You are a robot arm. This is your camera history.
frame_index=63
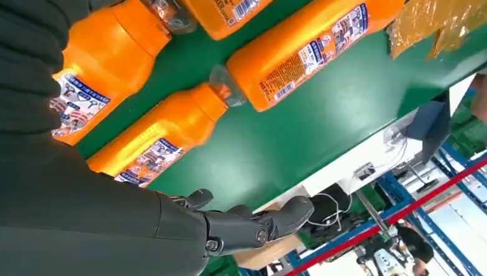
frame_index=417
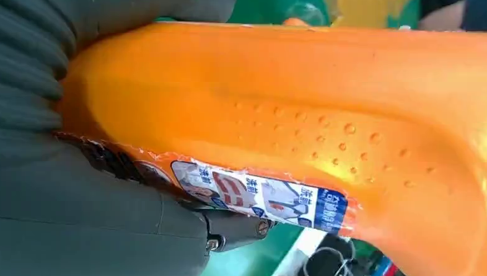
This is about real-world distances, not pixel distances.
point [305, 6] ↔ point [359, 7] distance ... 19.4 cm
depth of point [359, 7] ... 54.7 cm
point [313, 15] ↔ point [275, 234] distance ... 50.9 cm
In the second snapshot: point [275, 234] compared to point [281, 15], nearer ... point [281, 15]
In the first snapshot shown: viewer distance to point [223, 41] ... 34.0 cm
